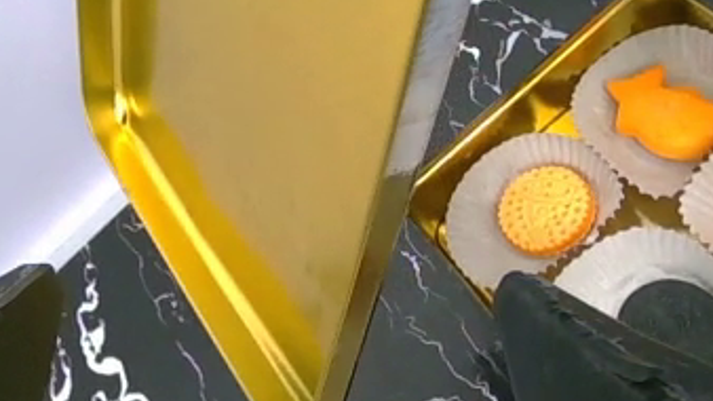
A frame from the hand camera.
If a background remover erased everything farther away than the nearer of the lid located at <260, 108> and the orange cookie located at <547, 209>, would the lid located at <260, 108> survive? yes
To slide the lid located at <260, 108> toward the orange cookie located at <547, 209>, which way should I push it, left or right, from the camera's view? right
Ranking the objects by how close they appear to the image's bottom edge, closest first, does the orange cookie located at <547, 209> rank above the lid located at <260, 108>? yes
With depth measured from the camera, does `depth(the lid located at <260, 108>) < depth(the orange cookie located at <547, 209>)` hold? yes
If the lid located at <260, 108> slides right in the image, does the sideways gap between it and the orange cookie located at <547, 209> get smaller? yes
